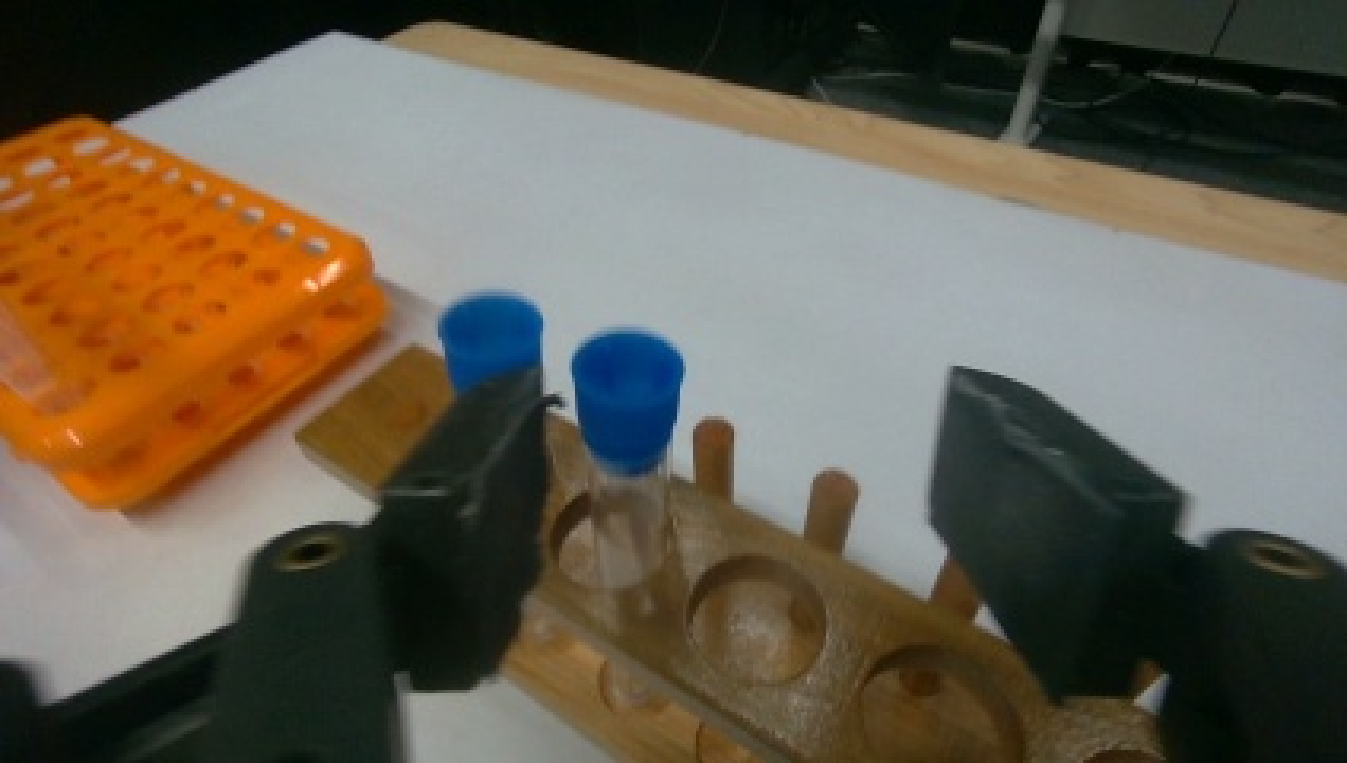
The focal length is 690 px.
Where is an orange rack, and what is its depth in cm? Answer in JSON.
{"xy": [189, 294], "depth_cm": 25.7}
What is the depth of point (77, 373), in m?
0.219
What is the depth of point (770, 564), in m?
0.121
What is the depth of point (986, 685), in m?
0.103
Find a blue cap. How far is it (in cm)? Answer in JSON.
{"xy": [624, 364], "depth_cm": 10.3}
